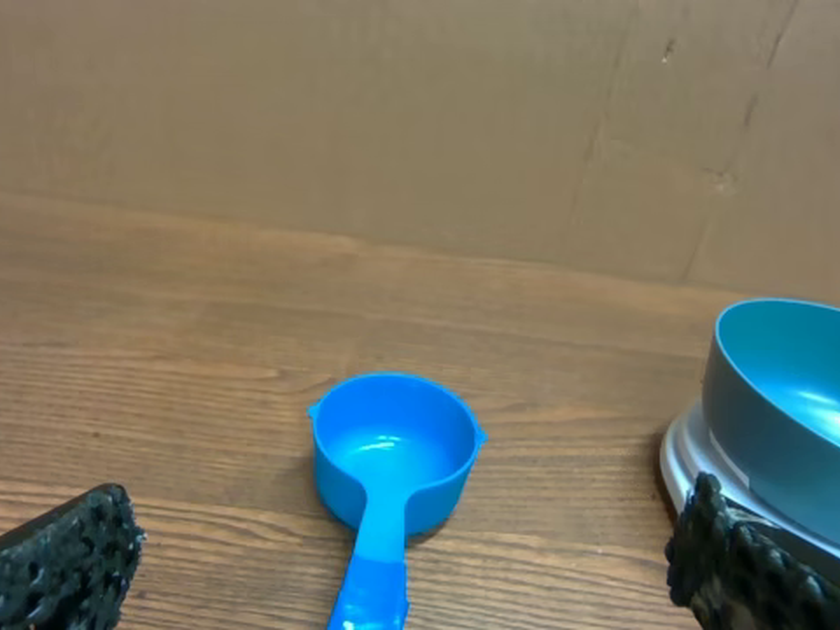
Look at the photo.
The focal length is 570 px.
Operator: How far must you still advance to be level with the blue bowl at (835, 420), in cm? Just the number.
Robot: 22.6
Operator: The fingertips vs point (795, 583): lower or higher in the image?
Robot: higher
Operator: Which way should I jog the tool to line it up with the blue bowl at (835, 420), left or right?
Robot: right
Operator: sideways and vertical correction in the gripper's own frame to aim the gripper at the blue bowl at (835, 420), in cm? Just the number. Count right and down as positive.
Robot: (27.0, 14.8)
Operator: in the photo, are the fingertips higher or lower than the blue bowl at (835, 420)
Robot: lower
